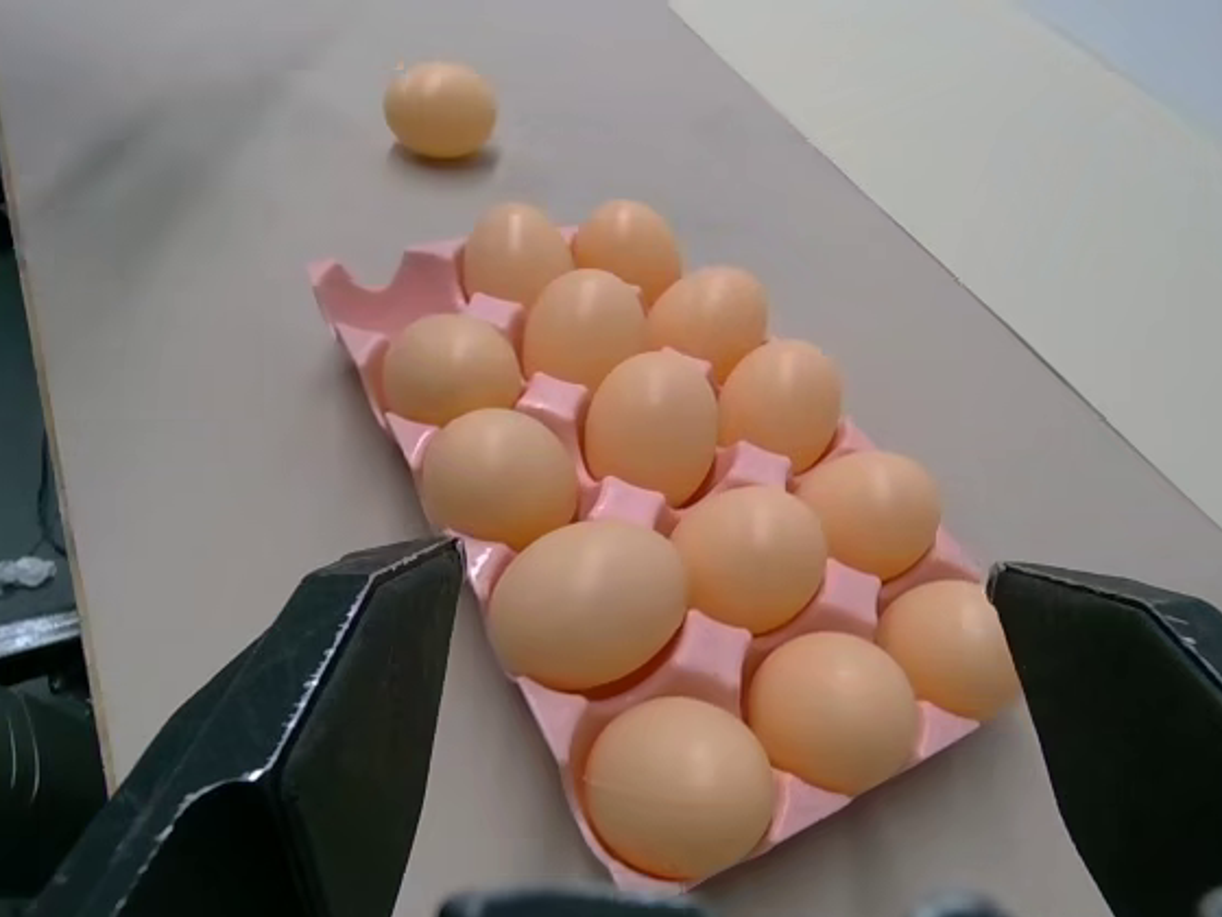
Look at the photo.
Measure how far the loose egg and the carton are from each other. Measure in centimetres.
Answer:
Approximately 13.4 cm
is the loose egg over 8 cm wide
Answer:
No
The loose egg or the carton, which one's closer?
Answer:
The carton
